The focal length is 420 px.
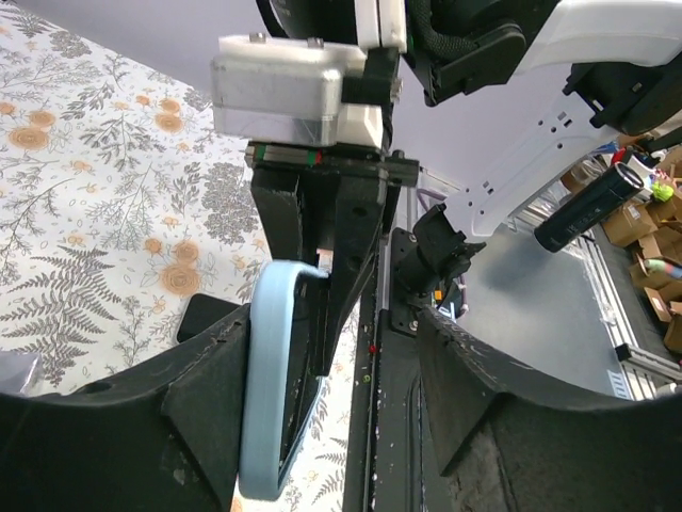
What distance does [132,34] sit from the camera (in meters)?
0.70

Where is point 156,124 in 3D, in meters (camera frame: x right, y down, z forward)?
(-0.279, -0.203, 0.618)

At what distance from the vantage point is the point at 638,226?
9.196ft

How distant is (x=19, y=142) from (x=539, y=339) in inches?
32.03

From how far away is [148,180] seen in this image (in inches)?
21.80

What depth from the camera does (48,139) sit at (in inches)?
20.60

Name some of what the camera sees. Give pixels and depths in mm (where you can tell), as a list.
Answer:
- dark phone [303,368]
- case [266,384]: 119 mm

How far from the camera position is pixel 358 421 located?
49.1 centimetres

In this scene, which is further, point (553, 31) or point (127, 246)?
point (127, 246)

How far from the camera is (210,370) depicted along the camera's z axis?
0.09 m

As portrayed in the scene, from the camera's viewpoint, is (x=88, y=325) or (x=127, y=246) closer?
(x=88, y=325)

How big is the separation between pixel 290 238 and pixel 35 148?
0.48 m

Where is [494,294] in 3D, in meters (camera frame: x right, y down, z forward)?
(0.267, 0.061, 0.727)

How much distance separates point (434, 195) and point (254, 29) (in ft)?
1.45

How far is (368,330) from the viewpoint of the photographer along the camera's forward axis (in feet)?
1.90

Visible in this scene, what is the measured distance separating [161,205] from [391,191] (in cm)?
41.9

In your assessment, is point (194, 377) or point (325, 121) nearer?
point (194, 377)

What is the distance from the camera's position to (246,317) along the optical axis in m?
0.13
